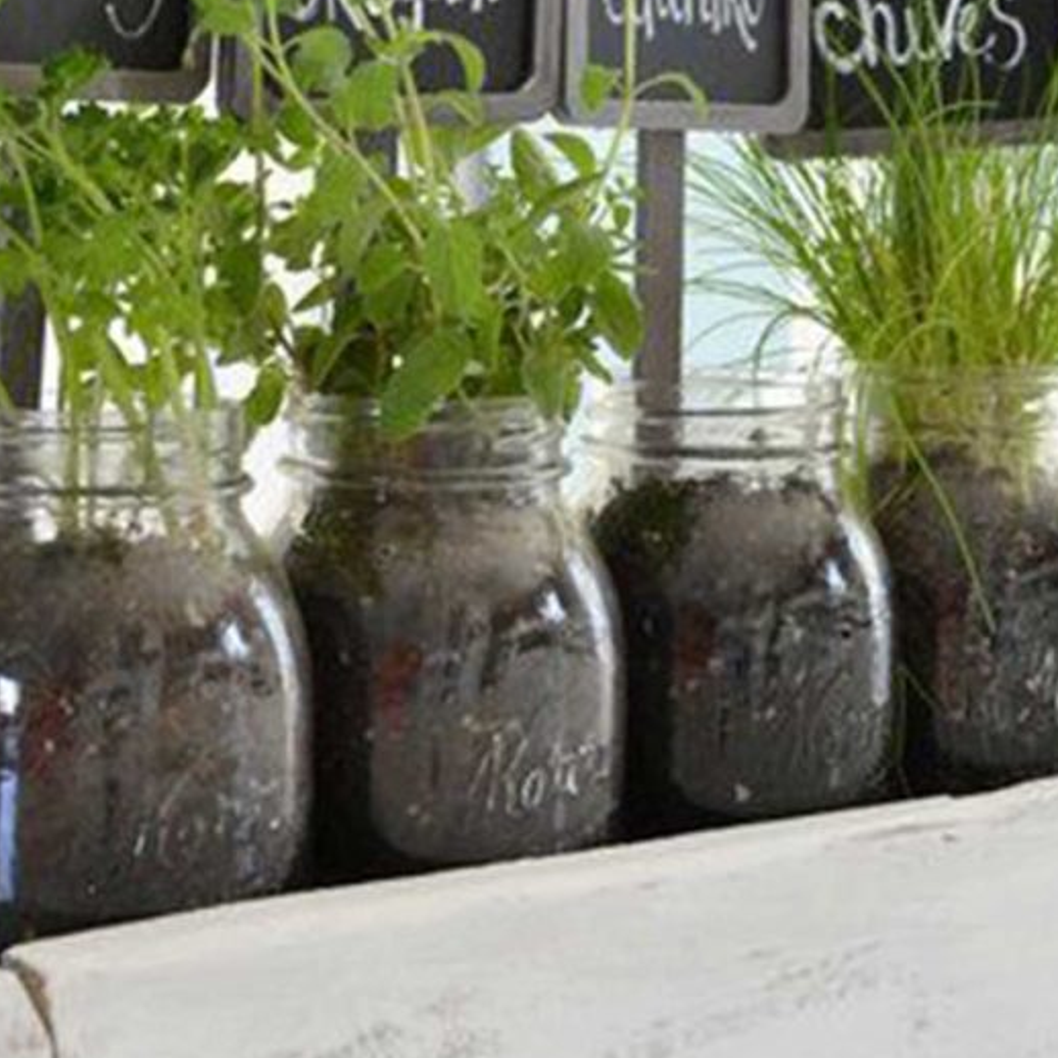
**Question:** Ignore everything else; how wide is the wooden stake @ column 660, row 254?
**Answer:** 0.5 inches.

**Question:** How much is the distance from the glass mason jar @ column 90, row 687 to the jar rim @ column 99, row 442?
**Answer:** 2.4 inches.

